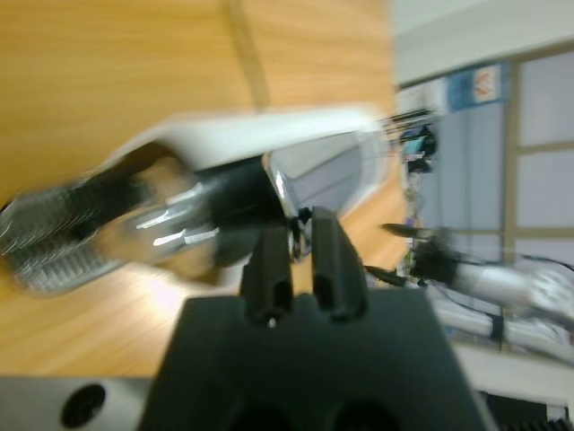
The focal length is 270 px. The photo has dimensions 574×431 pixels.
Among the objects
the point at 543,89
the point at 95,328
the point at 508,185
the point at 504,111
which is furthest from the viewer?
the point at 508,185

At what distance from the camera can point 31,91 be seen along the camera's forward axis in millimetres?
224

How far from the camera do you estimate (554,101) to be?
5.527 feet

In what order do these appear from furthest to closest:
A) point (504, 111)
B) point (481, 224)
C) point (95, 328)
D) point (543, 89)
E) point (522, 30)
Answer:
point (481, 224) > point (504, 111) > point (543, 89) > point (522, 30) > point (95, 328)

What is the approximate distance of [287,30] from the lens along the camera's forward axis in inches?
18.76

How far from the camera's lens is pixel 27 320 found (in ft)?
0.761

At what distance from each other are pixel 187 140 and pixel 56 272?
0.197 metres

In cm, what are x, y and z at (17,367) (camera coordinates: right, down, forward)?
(-24.4, 11.9, 22.6)

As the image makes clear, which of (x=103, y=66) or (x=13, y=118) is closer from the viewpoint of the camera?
(x=13, y=118)

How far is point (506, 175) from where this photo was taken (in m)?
2.036

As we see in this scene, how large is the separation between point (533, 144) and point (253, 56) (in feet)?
7.555

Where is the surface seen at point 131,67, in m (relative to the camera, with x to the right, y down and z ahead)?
(-0.175, -0.179, 0.286)

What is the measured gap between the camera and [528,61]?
1.665m

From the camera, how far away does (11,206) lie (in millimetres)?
204

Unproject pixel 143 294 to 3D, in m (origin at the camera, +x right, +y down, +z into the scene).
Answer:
(-0.174, 0.072, 0.310)

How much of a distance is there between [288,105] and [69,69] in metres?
0.329

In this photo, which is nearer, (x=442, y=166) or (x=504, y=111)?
(x=504, y=111)

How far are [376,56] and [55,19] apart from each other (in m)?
0.792

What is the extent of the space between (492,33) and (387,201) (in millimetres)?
1311

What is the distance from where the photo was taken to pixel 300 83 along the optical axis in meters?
0.517

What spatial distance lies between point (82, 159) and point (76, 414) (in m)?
0.254

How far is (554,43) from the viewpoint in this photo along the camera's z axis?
128.4cm

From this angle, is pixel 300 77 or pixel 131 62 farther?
pixel 300 77
